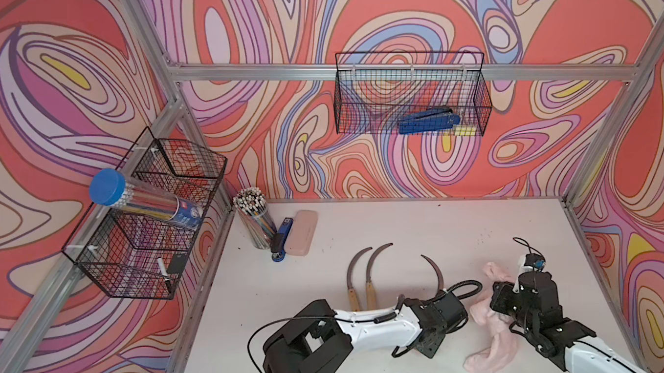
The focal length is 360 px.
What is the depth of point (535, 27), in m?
0.859
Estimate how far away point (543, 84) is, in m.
0.968
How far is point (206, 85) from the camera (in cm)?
95.0
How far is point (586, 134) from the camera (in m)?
1.082
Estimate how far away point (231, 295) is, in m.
1.002
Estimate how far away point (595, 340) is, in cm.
58.7
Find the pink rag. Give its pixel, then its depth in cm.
(502, 353), 82.3 cm
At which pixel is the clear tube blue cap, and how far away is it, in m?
(109, 187), 0.627 m
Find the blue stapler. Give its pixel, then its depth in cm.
(287, 223), 111.2 cm
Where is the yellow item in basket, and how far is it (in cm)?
(469, 132), 86.3 cm
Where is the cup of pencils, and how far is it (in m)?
(251, 204), 0.966 m
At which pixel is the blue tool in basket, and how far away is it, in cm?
(434, 119), 92.4 cm
